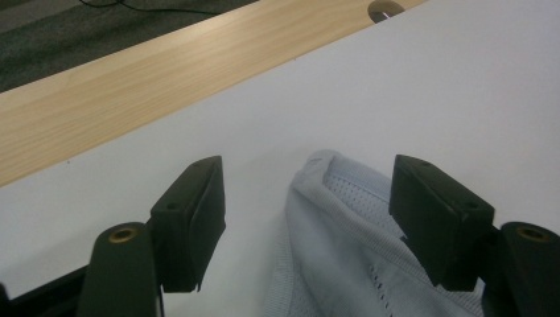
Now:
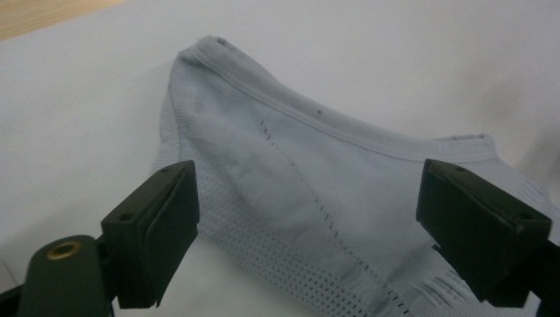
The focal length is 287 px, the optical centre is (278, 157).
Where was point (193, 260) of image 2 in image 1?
out of view
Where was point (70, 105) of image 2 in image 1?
hidden
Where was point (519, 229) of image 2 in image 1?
on the gripper
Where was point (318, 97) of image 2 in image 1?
hidden
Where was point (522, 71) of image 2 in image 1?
out of view
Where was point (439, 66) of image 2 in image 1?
[532, 156]
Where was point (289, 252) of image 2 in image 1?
out of view
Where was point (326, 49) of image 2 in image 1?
[413, 138]
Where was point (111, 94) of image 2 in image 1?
hidden
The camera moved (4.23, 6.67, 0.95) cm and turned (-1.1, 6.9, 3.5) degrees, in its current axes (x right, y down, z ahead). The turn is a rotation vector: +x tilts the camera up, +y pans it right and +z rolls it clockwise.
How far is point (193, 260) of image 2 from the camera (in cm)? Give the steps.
Same point in image 1: out of view, so can't triangulate
Depth ≈ 16.3 cm
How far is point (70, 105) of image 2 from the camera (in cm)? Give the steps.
Same point in image 1: hidden, so can't triangulate
Depth ≈ 18.6 cm
